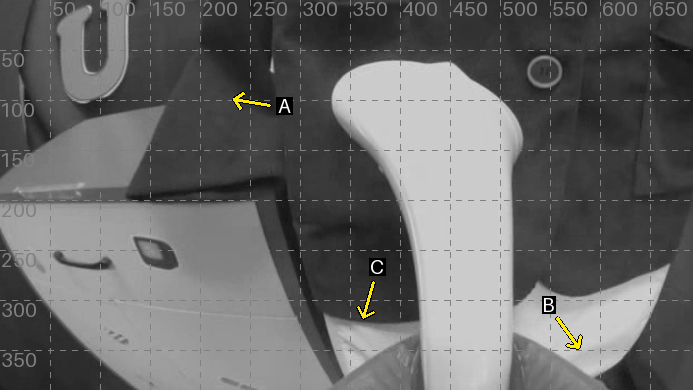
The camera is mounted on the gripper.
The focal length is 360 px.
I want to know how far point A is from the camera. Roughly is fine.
Maybe 261 mm.
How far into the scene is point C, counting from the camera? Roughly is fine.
Maybe 231 mm.
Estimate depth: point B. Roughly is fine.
I'd say 249 mm.
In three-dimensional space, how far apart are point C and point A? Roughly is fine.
Just about 204 mm.
